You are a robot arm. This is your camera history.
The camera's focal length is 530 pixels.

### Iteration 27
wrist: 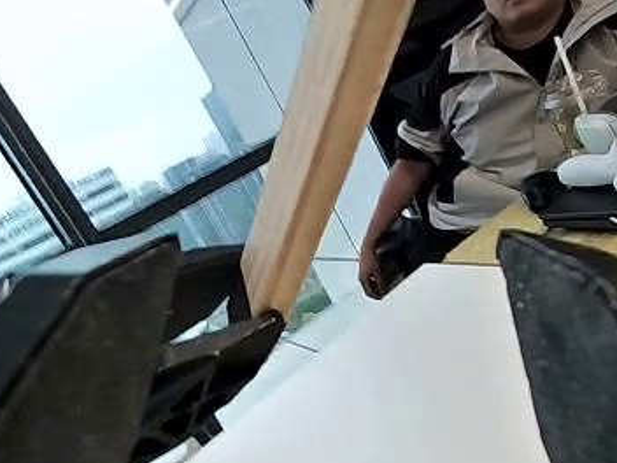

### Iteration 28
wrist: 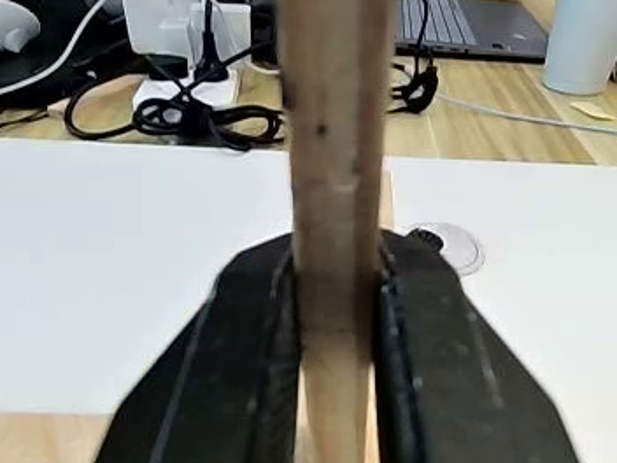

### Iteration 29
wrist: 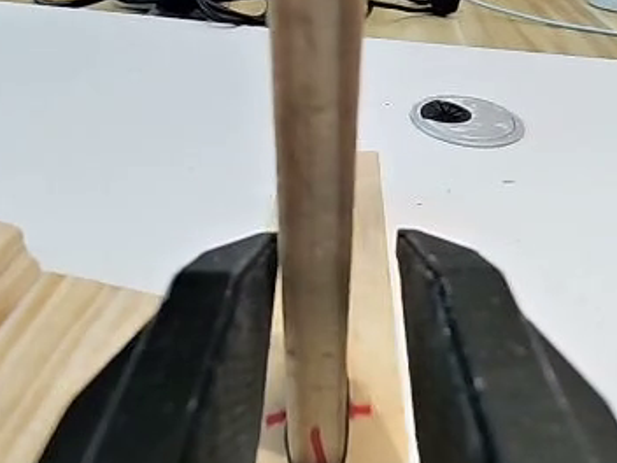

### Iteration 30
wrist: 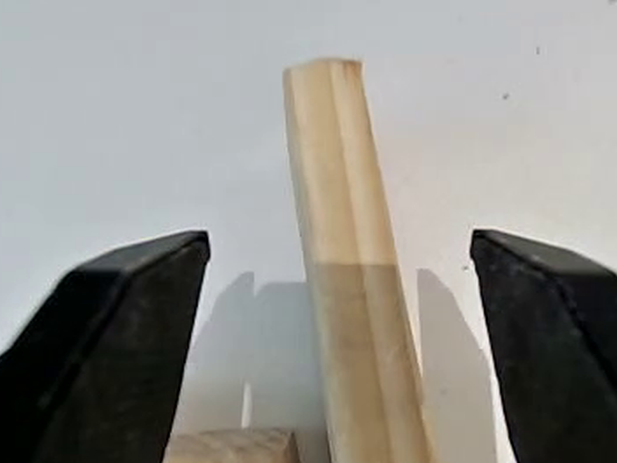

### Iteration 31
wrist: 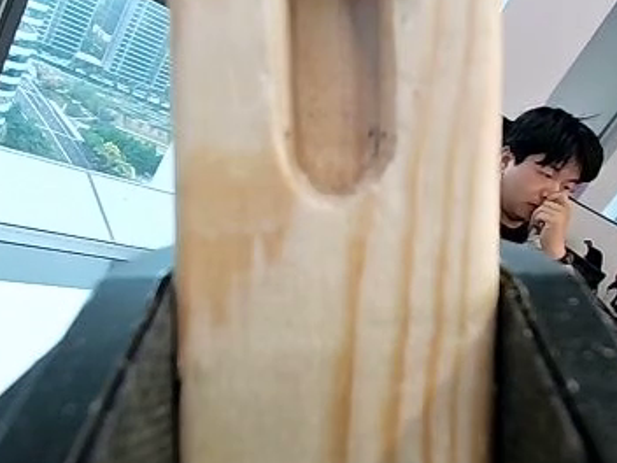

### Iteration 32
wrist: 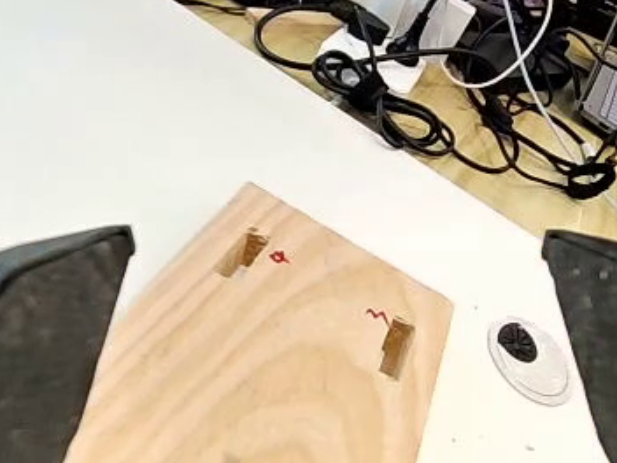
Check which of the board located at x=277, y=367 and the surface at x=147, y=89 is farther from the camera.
the surface at x=147, y=89
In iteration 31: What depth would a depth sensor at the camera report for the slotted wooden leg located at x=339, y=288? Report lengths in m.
approximately 0.069 metres
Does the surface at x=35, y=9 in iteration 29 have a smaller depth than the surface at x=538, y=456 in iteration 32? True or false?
false
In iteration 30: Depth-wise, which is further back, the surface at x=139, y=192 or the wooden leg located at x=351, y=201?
the surface at x=139, y=192
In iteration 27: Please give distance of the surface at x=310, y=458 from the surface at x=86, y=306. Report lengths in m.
approximately 0.459 metres
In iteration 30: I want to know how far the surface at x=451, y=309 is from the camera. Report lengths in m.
approximately 0.139 metres
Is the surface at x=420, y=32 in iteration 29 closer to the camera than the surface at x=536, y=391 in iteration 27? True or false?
false
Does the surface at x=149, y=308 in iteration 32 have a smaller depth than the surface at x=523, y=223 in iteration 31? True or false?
true
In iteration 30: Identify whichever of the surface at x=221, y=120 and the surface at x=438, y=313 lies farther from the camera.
the surface at x=221, y=120
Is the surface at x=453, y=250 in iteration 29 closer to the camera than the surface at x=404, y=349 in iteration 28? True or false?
false
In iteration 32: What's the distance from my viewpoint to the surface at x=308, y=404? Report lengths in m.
approximately 0.196 metres
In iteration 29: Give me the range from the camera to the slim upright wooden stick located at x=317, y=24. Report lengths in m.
approximately 0.063 metres
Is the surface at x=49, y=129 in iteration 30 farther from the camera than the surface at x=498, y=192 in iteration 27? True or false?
false
